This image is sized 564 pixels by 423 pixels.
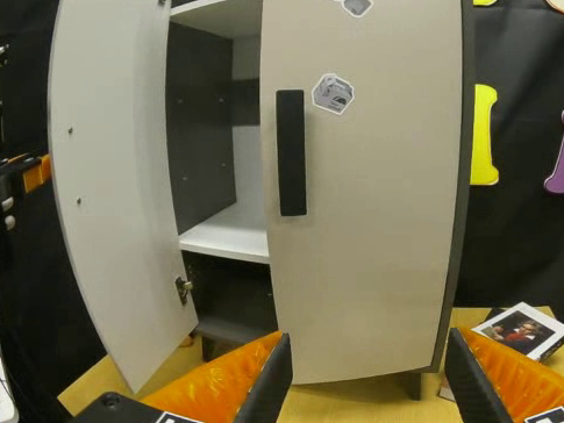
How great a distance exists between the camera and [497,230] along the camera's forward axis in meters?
0.937

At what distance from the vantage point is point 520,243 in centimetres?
92.1

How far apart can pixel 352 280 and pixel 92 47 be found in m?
0.547

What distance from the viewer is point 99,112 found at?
446 millimetres

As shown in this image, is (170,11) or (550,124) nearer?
(170,11)

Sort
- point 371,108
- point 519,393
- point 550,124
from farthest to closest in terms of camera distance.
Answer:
point 550,124 → point 371,108 → point 519,393

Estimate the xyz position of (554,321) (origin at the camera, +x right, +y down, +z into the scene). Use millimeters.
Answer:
(600, 291, 579)

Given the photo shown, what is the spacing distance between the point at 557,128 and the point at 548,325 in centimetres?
65.1

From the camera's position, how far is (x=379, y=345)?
0.501 metres

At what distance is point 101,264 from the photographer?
485 millimetres

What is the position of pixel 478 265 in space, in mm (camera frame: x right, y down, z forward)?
(623, 201, 996)

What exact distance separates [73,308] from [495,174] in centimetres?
127.3

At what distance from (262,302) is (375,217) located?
390 mm

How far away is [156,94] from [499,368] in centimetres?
61.9

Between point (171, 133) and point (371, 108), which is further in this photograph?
point (171, 133)

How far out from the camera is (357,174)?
16.91 inches

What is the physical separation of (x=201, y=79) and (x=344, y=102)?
0.390m

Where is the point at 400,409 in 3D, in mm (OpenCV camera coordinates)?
(203, 434, 541)

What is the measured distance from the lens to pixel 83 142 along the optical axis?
429 mm

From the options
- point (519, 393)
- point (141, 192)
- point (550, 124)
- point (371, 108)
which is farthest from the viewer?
point (550, 124)

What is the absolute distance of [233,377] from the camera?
0.379 feet

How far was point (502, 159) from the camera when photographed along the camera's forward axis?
2.828 ft

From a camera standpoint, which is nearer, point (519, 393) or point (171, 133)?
point (519, 393)
